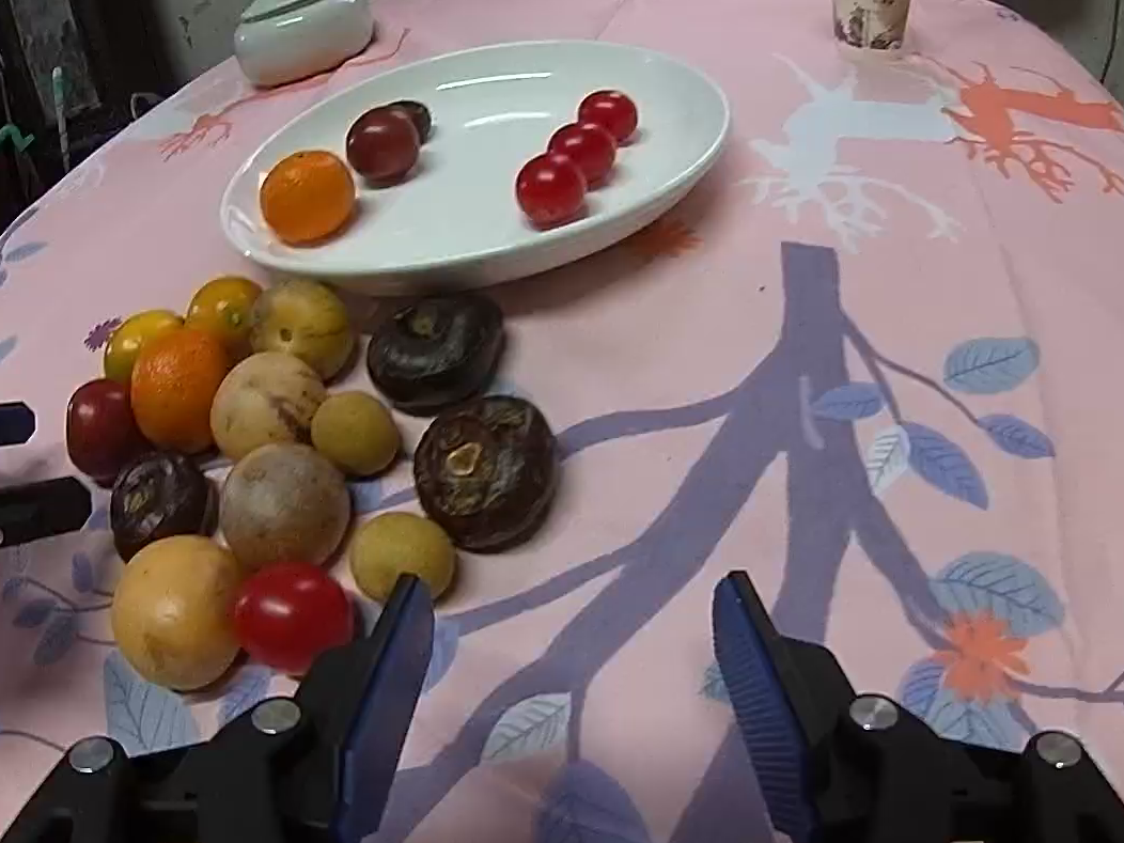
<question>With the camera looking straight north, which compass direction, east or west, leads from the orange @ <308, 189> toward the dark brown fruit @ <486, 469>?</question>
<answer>east</answer>
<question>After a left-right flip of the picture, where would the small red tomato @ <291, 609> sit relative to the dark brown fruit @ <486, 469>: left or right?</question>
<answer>right</answer>
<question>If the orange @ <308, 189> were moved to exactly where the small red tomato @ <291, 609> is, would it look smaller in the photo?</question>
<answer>no</answer>
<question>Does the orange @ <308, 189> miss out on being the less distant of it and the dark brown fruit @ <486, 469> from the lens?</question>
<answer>yes</answer>
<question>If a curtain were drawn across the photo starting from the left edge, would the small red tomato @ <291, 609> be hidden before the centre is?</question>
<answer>yes</answer>
